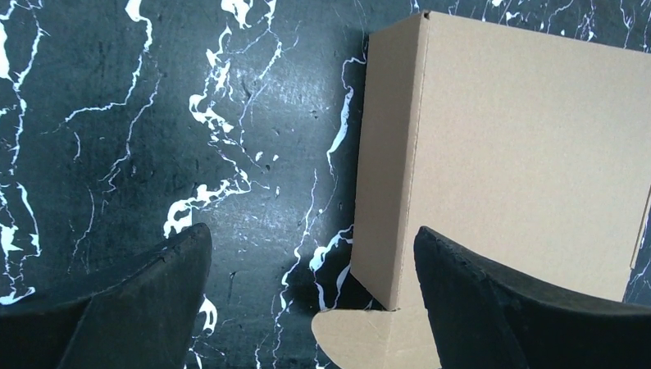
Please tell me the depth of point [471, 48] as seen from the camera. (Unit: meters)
Depth: 0.210 m.

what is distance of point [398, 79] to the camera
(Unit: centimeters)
About 21.7 cm.

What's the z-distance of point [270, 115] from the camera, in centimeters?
The camera is 23.7 cm from point [270, 115].

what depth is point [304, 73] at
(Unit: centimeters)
It's about 23.9 cm away.

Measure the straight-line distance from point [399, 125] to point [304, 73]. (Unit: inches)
Just about 2.9 in.

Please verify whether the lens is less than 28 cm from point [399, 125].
yes

